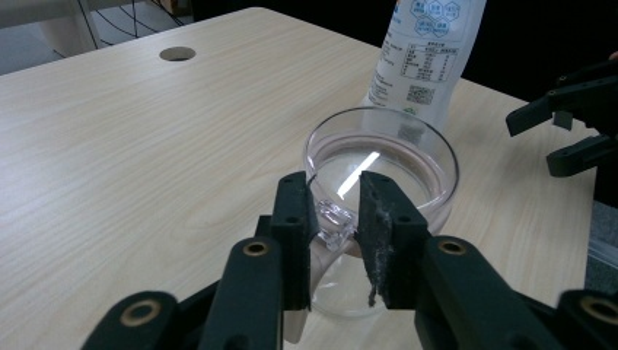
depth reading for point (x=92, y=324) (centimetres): 18.7
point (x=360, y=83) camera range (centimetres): 43.6
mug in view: yes
